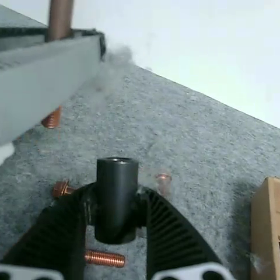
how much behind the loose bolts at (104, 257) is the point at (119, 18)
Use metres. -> 0.250 meters
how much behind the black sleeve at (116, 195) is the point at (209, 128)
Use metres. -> 0.265 meters
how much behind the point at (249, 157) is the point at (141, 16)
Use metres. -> 0.079 meters
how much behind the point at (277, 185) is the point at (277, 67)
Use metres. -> 0.125 meters
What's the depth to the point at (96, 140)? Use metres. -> 0.299 meters
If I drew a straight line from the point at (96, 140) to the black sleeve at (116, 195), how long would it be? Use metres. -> 0.190 meters
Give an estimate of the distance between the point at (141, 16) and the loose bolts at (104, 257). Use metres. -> 0.373 meters
